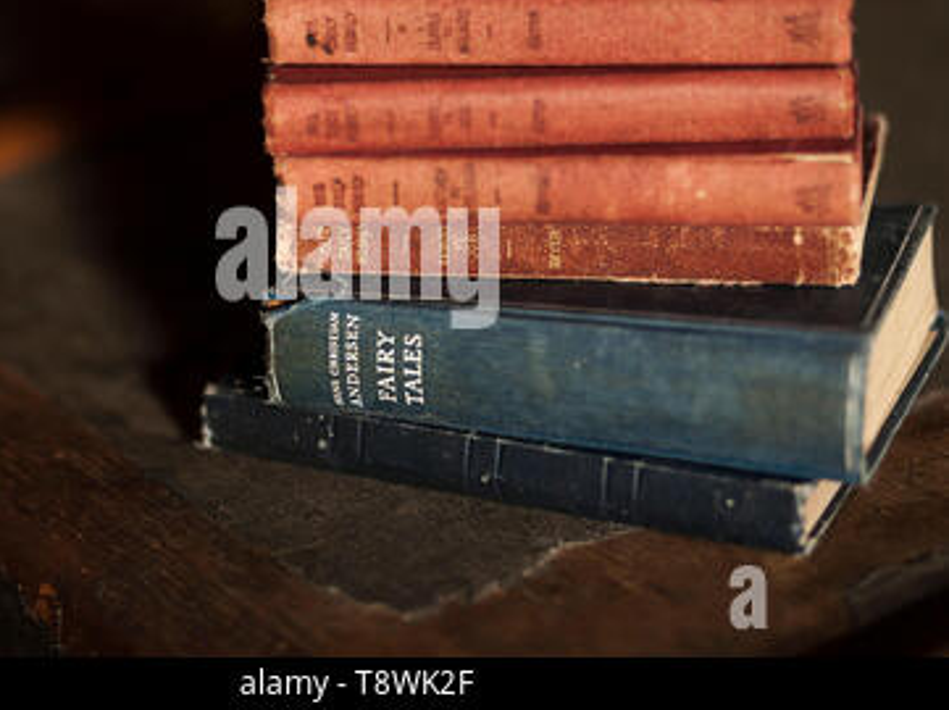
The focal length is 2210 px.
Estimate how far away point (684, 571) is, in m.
0.628
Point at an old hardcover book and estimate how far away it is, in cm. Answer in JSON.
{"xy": [540, 472], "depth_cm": 65.0}
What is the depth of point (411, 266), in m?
0.664
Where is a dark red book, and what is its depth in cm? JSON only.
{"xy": [548, 109], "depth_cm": 63.9}
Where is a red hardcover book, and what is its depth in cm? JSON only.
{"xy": [634, 245], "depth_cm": 65.0}
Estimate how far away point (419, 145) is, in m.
0.652
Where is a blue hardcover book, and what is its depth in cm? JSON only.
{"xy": [640, 364], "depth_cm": 62.7}
